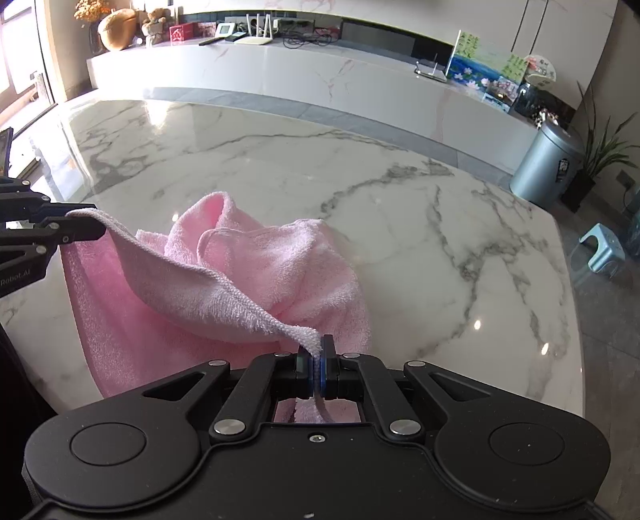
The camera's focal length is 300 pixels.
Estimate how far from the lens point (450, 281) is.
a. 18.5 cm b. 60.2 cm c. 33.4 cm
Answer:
c.
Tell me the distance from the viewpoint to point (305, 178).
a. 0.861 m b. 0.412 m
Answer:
b.
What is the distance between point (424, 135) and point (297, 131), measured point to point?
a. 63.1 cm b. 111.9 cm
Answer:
b.
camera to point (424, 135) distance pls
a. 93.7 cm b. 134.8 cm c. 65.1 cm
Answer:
b.
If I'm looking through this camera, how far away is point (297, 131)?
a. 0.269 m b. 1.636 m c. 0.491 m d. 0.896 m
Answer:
c.
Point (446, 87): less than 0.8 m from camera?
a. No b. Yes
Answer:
a.
